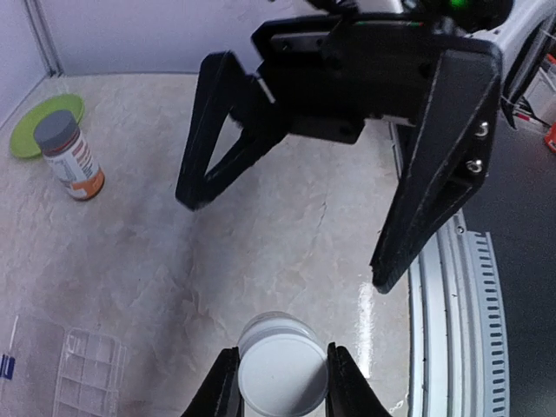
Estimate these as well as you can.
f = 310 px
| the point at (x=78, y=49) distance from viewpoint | 52.3 cm |
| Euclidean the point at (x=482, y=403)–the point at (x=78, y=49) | 91.8 cm |
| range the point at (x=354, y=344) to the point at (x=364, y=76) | 23.6 cm |
